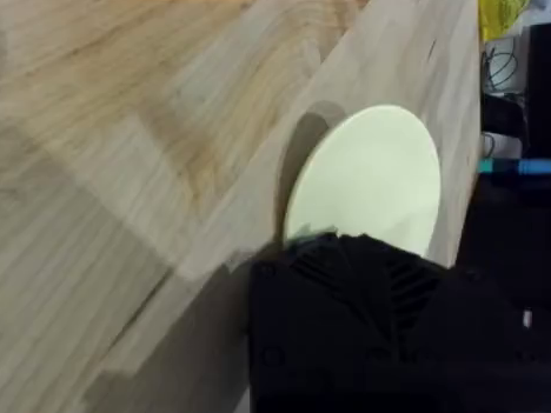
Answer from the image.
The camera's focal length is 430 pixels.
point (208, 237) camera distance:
5.8 in.
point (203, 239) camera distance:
5.7 in.
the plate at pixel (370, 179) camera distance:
8.4 in.
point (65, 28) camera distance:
3.8 in.
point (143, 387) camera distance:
4.9 in.
